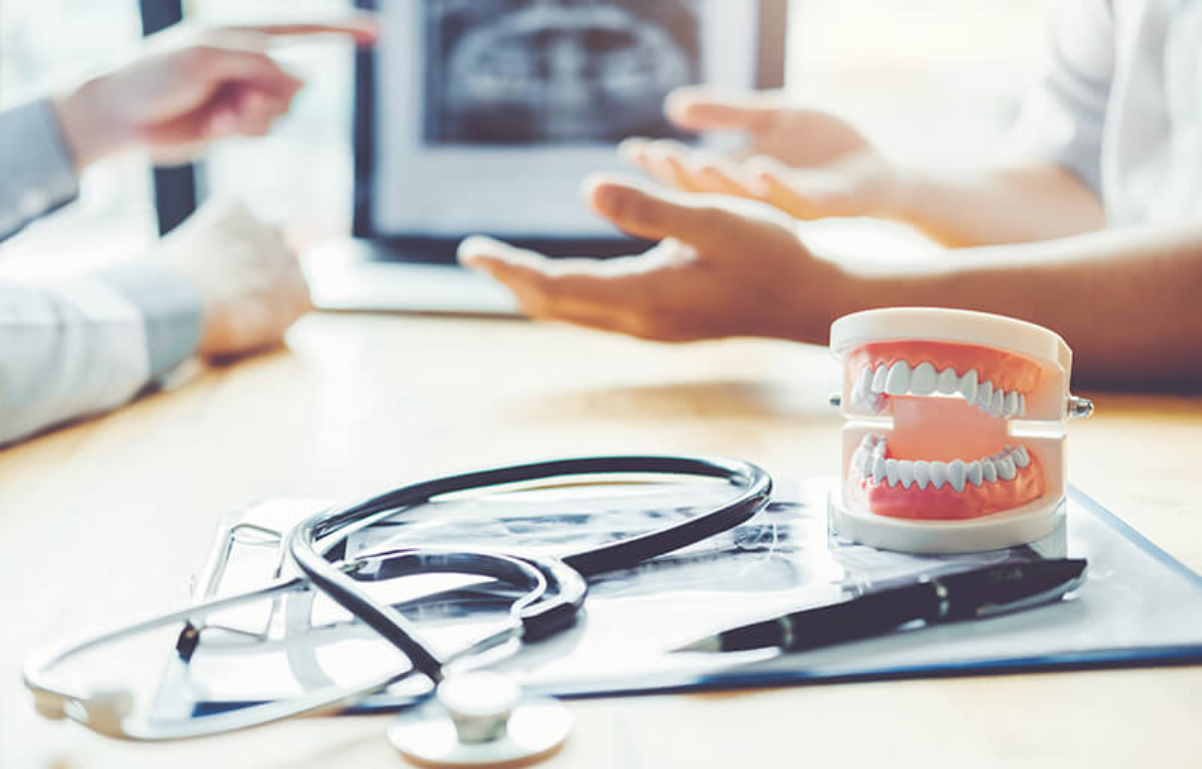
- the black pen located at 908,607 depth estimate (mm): 459
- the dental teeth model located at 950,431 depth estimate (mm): 538
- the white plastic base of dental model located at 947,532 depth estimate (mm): 510
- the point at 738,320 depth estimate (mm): 794
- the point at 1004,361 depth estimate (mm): 520
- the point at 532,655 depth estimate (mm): 446
